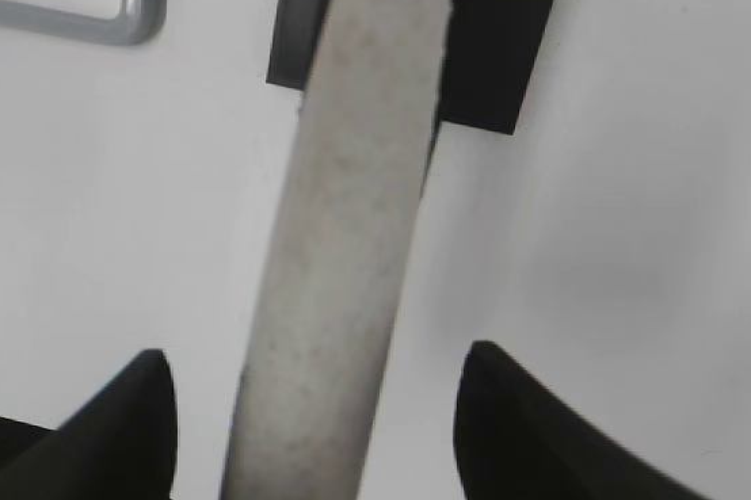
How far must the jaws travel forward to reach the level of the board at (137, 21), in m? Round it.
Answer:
0.11 m
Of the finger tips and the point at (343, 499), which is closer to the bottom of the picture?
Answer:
the point at (343, 499)
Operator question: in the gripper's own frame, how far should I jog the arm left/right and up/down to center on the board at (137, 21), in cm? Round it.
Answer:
left: 5 cm; up: 6 cm
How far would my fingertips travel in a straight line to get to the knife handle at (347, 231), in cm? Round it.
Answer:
6 cm
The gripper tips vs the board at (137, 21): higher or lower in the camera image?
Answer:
lower
